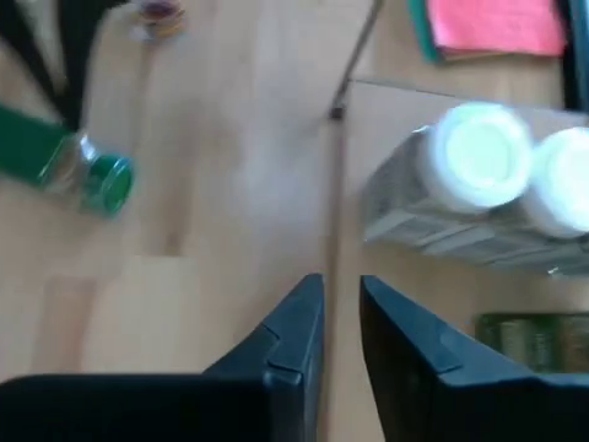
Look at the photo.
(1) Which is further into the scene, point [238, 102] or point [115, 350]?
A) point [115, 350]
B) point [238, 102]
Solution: B
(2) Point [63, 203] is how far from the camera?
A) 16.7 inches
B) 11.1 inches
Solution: B
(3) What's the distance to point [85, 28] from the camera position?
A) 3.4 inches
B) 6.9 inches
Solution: B
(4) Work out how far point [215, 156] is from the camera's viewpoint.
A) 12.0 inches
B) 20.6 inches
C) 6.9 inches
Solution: A
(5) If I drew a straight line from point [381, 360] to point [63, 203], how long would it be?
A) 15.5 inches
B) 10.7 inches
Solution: B
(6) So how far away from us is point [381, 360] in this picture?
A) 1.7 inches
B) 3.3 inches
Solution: B
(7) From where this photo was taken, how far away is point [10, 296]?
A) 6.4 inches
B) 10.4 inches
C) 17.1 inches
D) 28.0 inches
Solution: B
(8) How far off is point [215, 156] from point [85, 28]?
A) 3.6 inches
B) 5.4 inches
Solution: B
